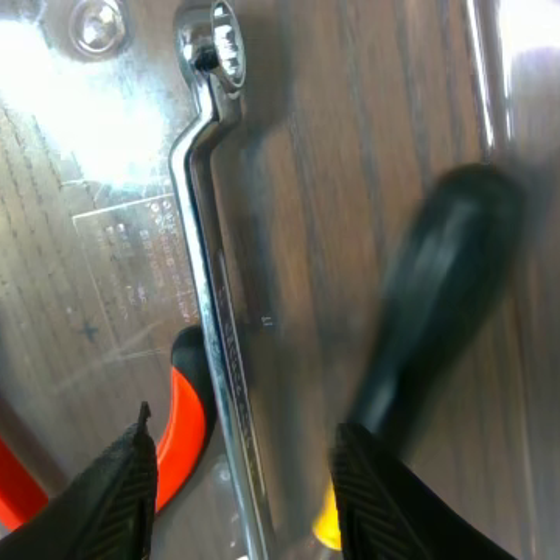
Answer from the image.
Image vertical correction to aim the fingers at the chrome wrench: Up
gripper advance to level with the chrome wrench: 4.8 cm
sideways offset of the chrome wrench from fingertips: Left by 0.7 cm
